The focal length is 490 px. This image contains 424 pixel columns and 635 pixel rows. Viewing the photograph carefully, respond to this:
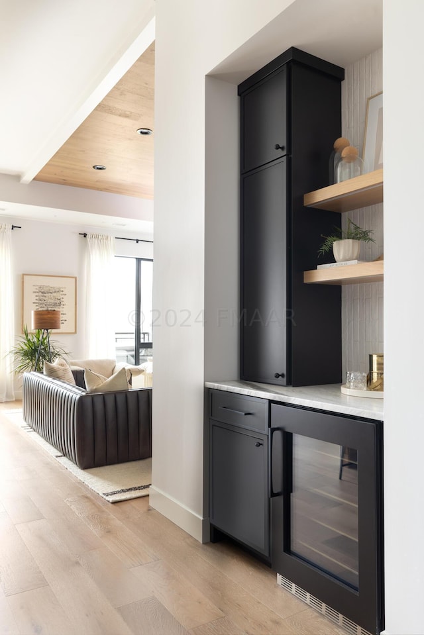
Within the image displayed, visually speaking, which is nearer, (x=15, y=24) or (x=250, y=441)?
(x=250, y=441)

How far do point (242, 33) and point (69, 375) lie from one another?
3879 millimetres

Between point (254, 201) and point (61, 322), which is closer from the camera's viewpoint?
point (254, 201)

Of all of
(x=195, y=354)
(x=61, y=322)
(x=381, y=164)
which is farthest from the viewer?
(x=61, y=322)

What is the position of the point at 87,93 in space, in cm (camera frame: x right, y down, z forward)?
(-109, -196, 427)

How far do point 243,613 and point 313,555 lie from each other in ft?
1.16

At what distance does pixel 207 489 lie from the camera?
8.64ft

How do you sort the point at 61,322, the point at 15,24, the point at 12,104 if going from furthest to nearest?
the point at 61,322
the point at 12,104
the point at 15,24

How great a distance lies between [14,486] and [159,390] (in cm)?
137

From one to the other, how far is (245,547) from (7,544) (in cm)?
124

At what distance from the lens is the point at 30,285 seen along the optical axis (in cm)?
766

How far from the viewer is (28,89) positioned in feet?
14.2

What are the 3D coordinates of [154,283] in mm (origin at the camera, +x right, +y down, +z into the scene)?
(-365, -215, 3115)

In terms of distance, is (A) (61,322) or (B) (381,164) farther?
(A) (61,322)

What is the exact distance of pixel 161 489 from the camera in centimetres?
300

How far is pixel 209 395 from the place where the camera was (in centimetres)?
262

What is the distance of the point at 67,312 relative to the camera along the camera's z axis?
26.2 feet

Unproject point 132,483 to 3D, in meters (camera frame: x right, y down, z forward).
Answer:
(-0.58, 1.20, 3.54)

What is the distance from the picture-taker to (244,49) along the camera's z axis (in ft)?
7.94

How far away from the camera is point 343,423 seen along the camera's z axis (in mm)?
1809

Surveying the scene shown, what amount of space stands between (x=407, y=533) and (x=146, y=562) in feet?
4.34

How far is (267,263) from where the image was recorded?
8.31ft

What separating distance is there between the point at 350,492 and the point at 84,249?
7182 mm
